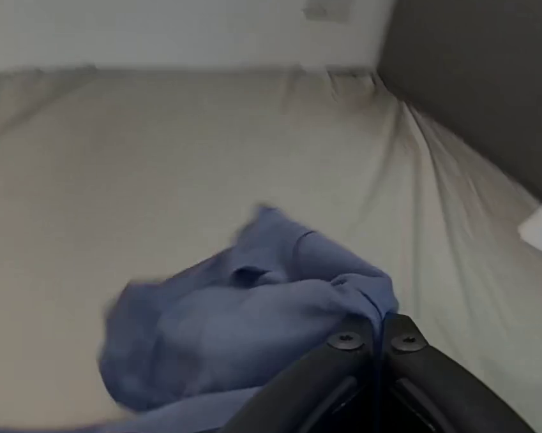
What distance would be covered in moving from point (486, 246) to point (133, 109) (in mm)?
872

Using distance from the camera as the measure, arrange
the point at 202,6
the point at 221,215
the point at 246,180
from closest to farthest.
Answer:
the point at 221,215 < the point at 246,180 < the point at 202,6

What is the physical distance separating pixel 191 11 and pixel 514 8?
0.944m

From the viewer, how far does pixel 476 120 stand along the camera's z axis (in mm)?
830

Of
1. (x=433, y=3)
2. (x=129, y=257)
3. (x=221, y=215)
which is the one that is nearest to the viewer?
(x=129, y=257)

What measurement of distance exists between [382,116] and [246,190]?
0.544 metres

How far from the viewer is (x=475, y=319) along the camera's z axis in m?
0.459

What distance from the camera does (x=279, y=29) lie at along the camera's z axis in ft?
3.700

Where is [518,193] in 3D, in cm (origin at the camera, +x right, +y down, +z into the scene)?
(58.3, -4.0, 72.3)

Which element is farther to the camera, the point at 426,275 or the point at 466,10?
the point at 466,10

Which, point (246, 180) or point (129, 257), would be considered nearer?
point (129, 257)

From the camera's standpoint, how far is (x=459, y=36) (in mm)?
824

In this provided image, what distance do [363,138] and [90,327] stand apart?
72.8cm

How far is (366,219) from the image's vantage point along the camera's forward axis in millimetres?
632

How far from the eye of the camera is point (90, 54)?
40.16 inches

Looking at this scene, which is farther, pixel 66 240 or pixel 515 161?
pixel 515 161

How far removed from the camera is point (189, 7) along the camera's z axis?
3.323 ft

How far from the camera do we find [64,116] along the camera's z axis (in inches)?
32.53

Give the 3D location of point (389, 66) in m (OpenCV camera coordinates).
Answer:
(0.410, -0.539, 1.174)

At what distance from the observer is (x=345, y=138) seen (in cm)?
86.9

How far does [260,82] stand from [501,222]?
831mm

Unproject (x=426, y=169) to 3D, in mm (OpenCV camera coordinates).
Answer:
(353, -103, 773)

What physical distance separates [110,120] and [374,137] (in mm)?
666
